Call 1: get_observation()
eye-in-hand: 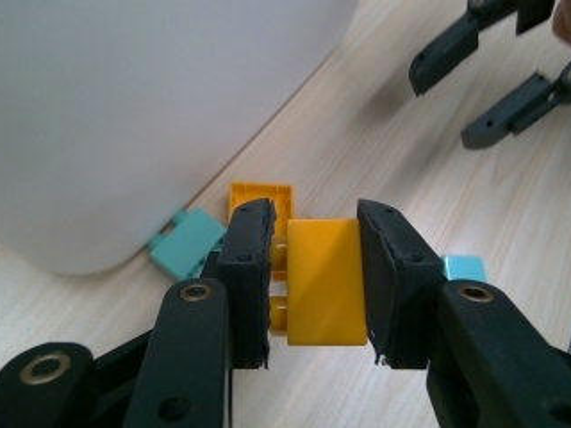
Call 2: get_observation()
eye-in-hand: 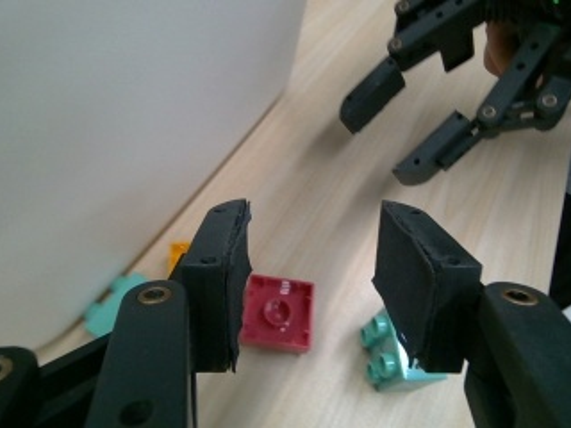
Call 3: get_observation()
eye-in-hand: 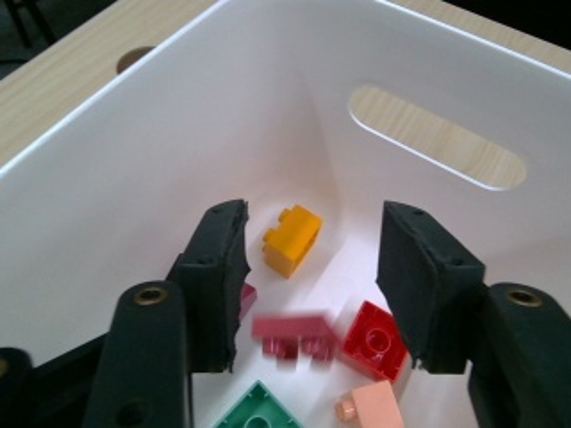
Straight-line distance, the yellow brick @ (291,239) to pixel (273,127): 2.5 inches.
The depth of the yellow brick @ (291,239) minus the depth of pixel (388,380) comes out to 1.3 inches.
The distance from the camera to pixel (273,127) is 8.2 inches.
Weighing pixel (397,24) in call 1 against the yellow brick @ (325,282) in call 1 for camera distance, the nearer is the yellow brick @ (325,282) in call 1.
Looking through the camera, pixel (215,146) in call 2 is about 8.0 inches away.
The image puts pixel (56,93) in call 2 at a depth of 3.6 inches.
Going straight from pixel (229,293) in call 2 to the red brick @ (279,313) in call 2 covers 4.2 inches.
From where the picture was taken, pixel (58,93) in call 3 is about 12.4 inches away.
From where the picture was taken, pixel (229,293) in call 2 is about 3.1 inches away.
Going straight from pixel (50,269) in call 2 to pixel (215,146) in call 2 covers 3.9 inches.
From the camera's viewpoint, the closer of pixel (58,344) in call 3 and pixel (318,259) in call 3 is pixel (58,344) in call 3.
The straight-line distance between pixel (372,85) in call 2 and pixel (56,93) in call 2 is 6.1 inches.
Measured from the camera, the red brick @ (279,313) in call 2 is 7.2 inches away.
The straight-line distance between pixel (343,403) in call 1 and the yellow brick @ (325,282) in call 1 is 4.2 inches.
